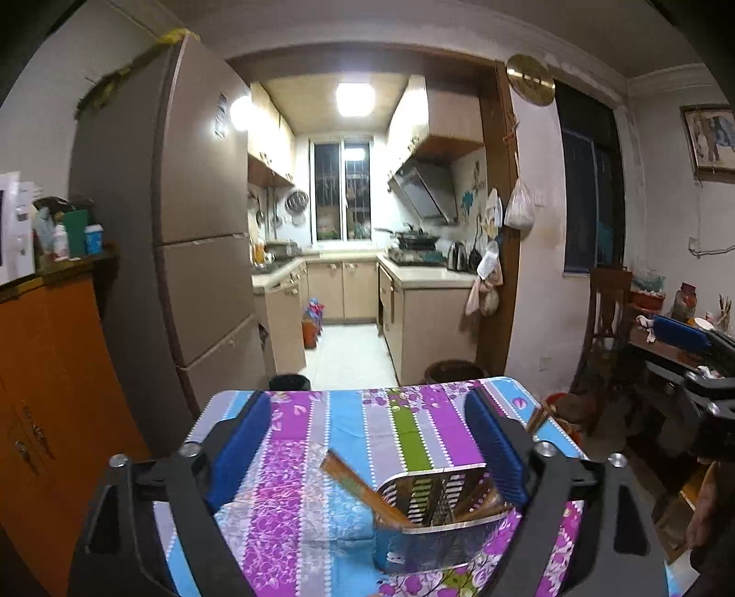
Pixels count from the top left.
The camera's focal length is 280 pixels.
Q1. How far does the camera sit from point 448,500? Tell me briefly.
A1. The range from the camera to point 448,500 is 10.8 inches.

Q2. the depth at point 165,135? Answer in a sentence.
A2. From the viewpoint of this photo, point 165,135 is 19.4 inches away.

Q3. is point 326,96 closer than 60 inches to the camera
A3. No.

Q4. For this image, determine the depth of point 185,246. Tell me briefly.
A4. The camera depth at point 185,246 is 26.6 inches.

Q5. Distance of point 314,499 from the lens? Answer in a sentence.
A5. Seen from the camera, point 314,499 lies at a depth of 14.0 inches.

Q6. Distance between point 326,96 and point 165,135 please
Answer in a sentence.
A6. In the real scene, point 326,96 and point 165,135 are separated by 80.8 inches, point to point.

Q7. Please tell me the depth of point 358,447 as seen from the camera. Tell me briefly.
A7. Point 358,447 sits 18.5 inches from the camera.

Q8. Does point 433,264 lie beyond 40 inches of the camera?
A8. Yes.

